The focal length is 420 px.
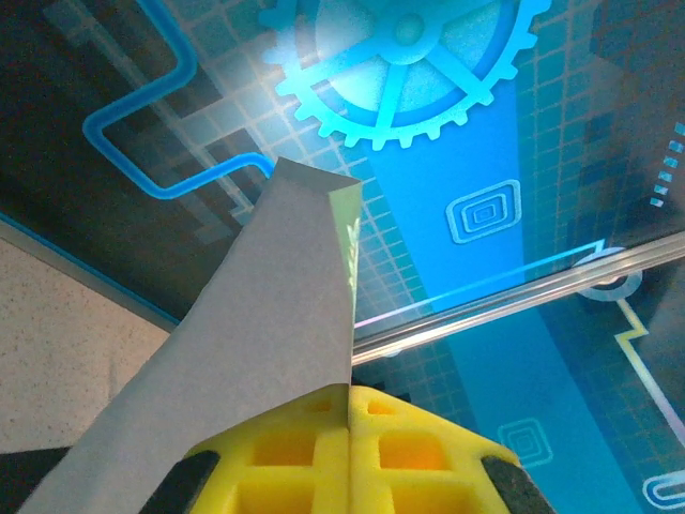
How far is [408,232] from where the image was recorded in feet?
2.175

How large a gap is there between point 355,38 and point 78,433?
52.0 cm

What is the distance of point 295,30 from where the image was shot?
0.392 meters

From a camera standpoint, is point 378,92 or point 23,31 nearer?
point 23,31

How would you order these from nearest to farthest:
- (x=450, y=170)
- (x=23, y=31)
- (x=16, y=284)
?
(x=23, y=31), (x=16, y=284), (x=450, y=170)

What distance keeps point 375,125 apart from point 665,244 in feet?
2.161

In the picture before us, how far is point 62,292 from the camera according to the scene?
1.671 ft

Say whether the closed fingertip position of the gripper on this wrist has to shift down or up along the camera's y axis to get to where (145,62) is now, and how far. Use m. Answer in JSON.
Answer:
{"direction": "up", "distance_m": 0.216}

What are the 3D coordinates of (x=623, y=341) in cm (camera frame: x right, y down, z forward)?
(50.8, 15.3, 74.5)

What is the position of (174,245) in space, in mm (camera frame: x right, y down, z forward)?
(-236, -15, 586)

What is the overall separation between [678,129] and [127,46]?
2.321ft

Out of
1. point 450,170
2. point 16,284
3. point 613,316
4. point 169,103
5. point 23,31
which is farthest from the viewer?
point 613,316

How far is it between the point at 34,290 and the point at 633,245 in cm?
98.9

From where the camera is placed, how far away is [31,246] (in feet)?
1.627

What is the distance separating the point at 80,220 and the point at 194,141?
18.9cm

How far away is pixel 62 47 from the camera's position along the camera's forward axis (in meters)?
0.365

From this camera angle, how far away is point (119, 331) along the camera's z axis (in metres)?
0.575

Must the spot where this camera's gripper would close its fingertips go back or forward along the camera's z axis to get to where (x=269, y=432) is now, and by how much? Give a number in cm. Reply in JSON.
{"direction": "back", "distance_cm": 2.2}

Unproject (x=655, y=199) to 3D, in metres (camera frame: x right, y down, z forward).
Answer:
(0.536, -0.097, 0.705)

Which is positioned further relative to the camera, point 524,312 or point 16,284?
point 524,312

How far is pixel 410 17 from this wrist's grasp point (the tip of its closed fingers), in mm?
414

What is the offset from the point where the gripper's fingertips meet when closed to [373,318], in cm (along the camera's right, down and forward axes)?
(6.1, 9.3, 76.1)

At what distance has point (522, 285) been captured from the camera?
0.848 m

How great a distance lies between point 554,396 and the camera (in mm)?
743

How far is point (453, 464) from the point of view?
0.202 ft

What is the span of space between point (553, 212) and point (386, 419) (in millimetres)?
709

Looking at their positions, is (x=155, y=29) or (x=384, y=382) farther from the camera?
(x=384, y=382)
